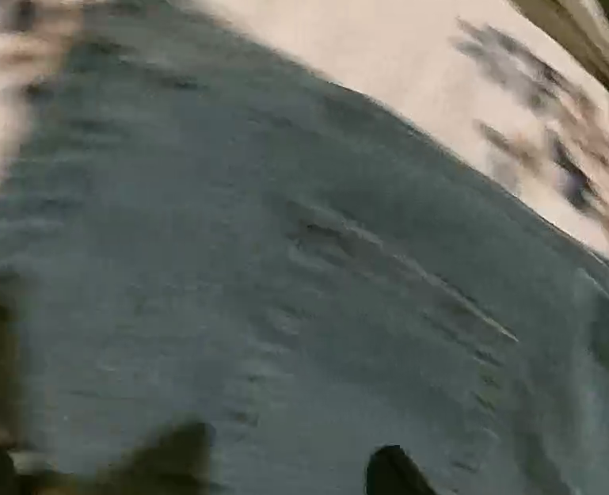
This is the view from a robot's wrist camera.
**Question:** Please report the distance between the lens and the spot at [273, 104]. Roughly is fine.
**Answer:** ~21 cm

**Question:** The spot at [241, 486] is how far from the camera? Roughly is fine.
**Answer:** ~18 cm

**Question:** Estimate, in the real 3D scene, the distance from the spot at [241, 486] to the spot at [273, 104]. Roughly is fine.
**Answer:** ~17 cm

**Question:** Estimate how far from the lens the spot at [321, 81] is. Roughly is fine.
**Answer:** ~23 cm

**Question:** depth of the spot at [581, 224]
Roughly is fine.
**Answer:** ~28 cm

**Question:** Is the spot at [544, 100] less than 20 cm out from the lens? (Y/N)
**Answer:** N

